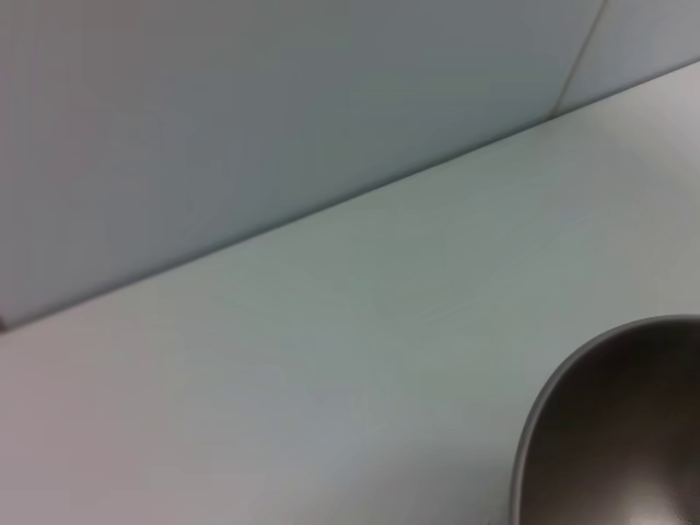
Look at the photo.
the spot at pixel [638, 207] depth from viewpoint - 43.9 cm
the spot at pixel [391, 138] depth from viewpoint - 39.8 cm
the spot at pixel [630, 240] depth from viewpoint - 41.7 cm
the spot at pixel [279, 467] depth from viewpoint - 28.7 cm
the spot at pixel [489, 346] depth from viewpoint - 34.6 cm
